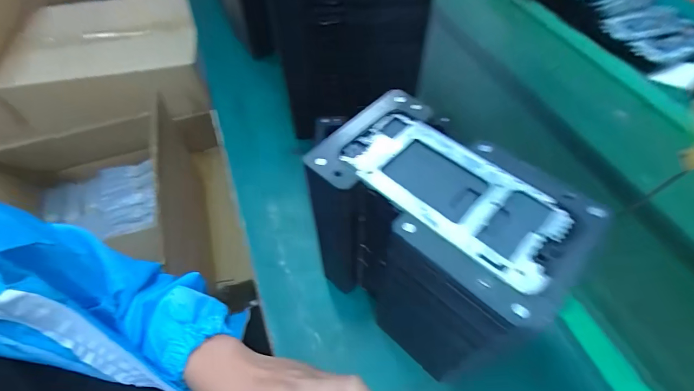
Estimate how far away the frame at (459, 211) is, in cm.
24.9
